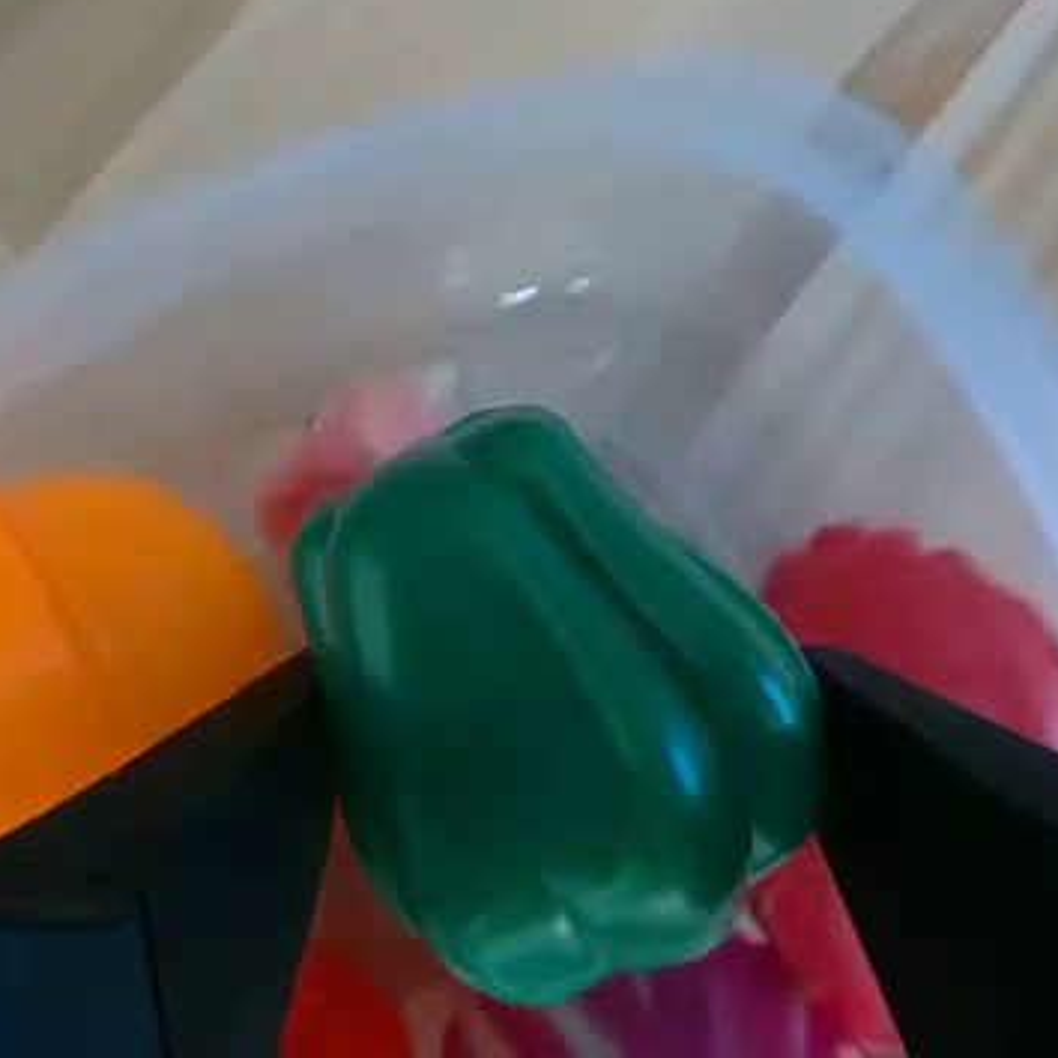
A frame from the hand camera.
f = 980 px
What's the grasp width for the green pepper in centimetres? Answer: approx. 4.4 centimeters
